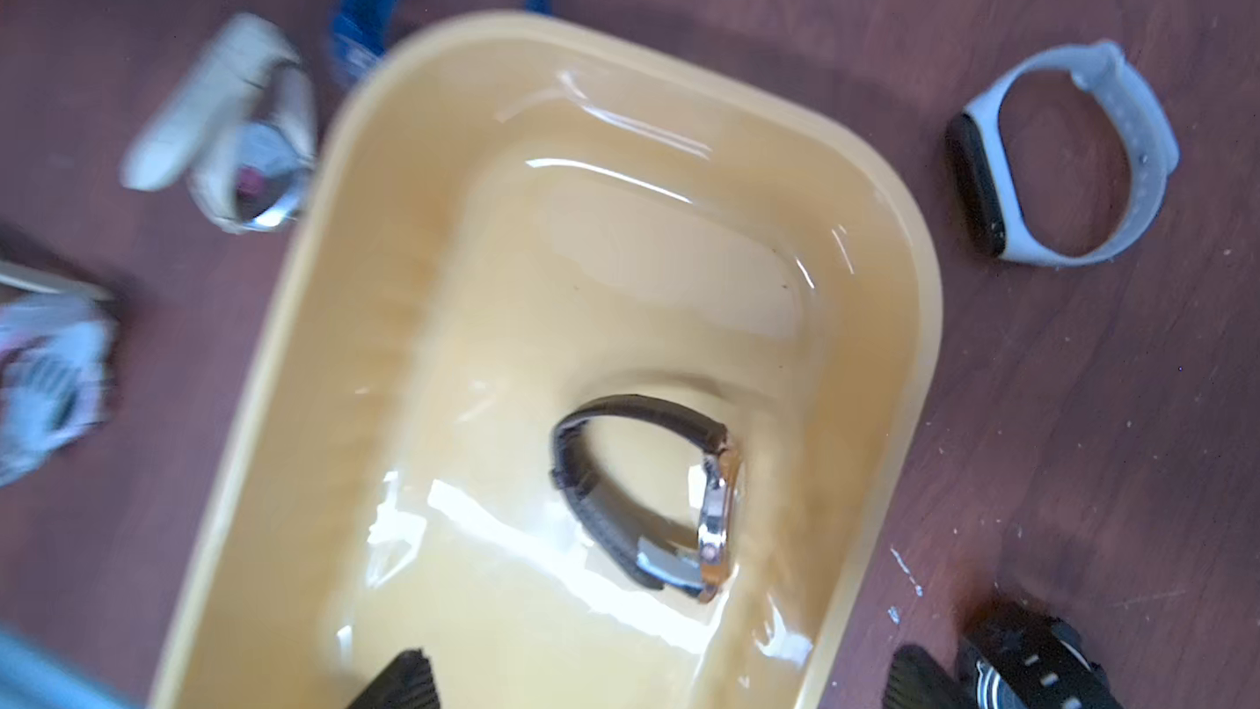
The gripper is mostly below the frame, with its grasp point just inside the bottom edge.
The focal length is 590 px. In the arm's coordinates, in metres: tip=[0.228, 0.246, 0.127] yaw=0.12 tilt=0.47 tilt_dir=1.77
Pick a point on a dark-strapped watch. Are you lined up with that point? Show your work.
Dark-strapped watch: pixel (631, 531)
Where the gripper would land: (681, 507)
Offset right in the image ~ -0.017 m
Offset up in the image ~ -0.006 m
Image right, in the arm's axes = (cos(yaw), sin(yaw)) = (cos(0.12), sin(0.12)) = (0.993, 0.120)
Image up, in the arm's axes = (-sin(yaw), cos(yaw)) = (-0.120, 0.993)
Move = offset right * image right + offset up * image up = -0.017 * (0.993, 0.120) + (-0.006) * (-0.120, 0.993) = (-0.016, -0.008) m
New position = tip + move = (0.228, 0.246) + (-0.016, -0.008) = (0.212, 0.238) m
Distance to move = sqrt((-0.016)**2 + (-0.008)**2) = 0.018 m
Lined up (within 0.02 m)? 0.018 < 0.02, so yes
